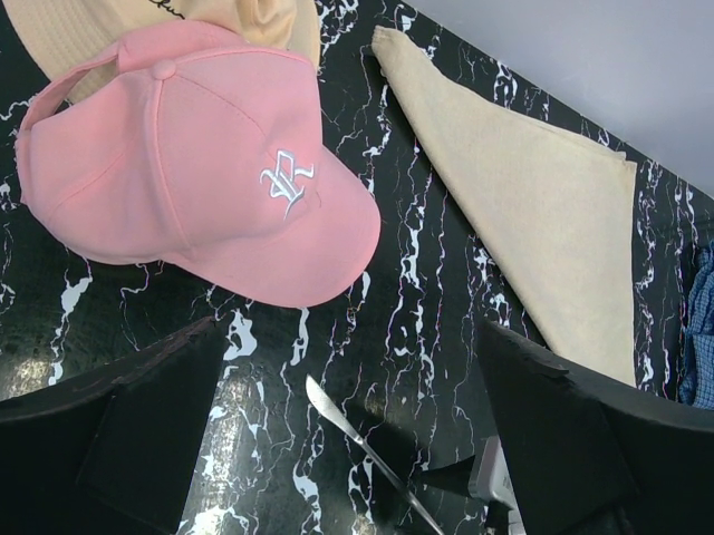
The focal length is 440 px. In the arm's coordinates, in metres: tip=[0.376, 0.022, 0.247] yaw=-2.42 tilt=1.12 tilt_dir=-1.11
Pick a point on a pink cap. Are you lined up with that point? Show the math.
Pink cap: at (190, 167)
Where the gripper would land, going straight down: (214, 342)
Error right in the image ≈ -0.043 m
Error up in the image ≈ 0.099 m
Image right, in the arm's axes = (cos(yaw), sin(yaw)) = (cos(-2.42), sin(-2.42)) = (-0.751, -0.661)
Image up, in the arm's axes = (-sin(yaw), cos(yaw)) = (0.661, -0.751)
Move = error right × image right + error up × image up = -0.043 × (-0.751, -0.661) + 0.099 × (0.661, -0.751) = (0.098, -0.046) m
Target = tip + move = (0.376, 0.022) + (0.098, -0.046) = (0.474, -0.024) m
Distance to move = √(0.098² + (-0.046)²) = 0.108 m
Lined up (within 0.02 m)? 0.108 ≥ 0.02, so no
